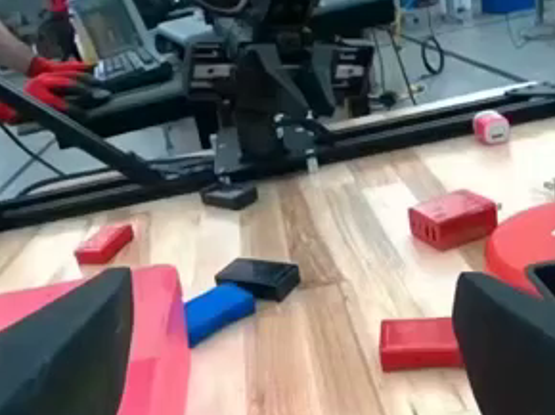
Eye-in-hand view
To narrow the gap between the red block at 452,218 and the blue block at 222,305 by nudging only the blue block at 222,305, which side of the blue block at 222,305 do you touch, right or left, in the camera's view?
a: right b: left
b
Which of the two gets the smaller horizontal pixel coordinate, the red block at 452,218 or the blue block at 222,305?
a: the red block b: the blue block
b
